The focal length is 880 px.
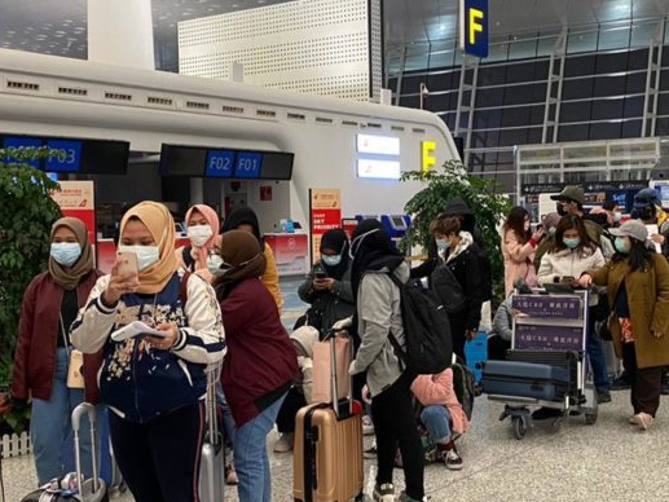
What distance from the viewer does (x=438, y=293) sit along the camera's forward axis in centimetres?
603

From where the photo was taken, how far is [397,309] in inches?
161

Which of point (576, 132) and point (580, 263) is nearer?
point (580, 263)

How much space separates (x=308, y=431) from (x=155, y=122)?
7414mm

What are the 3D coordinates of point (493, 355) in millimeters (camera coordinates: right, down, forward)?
(1276, 836, 6921)

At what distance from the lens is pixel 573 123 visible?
2934 centimetres

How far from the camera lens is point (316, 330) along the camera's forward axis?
4735mm

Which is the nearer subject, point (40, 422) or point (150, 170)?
point (40, 422)

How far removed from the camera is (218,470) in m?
3.74

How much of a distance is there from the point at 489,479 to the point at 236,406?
1.89 metres

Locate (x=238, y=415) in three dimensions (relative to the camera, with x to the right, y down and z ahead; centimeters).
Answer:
(-39, 68, 364)

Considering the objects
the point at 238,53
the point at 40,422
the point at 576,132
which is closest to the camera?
the point at 40,422

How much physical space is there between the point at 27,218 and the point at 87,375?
7.08ft

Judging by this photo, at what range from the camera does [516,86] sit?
1222 inches

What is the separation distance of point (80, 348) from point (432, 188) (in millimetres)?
5540

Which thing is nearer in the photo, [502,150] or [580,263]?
[580,263]

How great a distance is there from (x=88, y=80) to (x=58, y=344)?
6.69 m

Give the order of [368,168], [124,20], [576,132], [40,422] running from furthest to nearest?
[576,132] → [368,168] → [124,20] → [40,422]

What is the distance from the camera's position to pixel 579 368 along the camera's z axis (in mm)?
5894

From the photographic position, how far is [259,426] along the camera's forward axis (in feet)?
12.2

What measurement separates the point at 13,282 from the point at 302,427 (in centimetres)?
226

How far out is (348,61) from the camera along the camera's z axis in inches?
580

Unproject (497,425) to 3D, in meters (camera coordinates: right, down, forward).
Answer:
(1.18, 1.26, 6.21)
